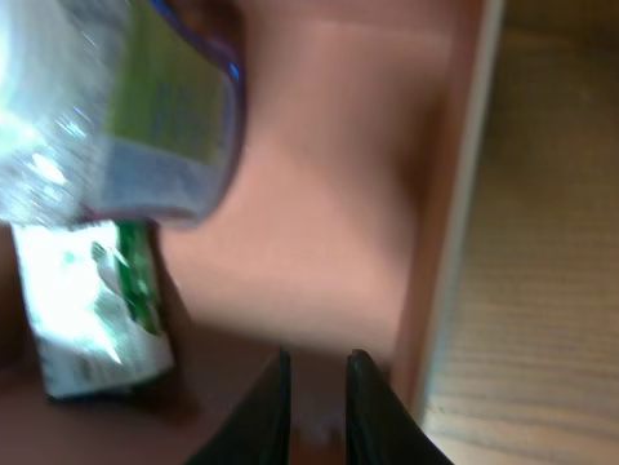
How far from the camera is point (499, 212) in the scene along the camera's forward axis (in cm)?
17.6

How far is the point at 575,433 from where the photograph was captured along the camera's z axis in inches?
6.81

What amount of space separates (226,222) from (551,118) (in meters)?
0.149

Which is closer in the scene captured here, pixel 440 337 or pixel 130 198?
pixel 130 198

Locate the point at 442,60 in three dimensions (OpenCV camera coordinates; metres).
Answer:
(0.057, -0.074, 0.178)

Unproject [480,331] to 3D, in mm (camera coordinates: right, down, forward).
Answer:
(74, 43, 179)

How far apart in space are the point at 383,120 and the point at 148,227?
0.401 feet

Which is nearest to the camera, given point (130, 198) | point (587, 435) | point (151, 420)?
point (130, 198)

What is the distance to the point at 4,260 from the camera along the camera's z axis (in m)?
0.209

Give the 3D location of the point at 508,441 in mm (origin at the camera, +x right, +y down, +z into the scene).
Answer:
(86, 90, 178)

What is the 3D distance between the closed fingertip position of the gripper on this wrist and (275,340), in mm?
102

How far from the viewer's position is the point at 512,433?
178 millimetres

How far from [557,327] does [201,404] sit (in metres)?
0.165

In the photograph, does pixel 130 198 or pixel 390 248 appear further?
pixel 390 248

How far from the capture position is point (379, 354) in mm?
186

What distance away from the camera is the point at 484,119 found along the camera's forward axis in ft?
0.579

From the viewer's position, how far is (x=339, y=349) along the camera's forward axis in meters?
0.189

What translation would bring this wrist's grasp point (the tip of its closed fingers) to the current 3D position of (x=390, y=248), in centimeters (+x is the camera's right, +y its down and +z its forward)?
(3.4, -2.7, 8.9)

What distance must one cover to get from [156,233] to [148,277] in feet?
0.071

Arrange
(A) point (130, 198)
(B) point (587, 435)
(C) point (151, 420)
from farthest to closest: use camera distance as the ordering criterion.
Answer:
(C) point (151, 420) > (B) point (587, 435) > (A) point (130, 198)

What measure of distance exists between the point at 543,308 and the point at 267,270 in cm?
12.1

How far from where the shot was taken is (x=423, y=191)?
0.181m

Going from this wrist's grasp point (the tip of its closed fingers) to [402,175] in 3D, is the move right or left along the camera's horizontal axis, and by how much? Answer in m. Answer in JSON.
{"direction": "right", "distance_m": 0.039}

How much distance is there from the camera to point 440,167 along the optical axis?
179 millimetres

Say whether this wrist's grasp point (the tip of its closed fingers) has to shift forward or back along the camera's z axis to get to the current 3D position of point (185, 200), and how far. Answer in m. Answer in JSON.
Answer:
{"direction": "forward", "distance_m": 0.070}

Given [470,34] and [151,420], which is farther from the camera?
[151,420]

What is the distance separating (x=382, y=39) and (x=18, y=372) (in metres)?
0.243
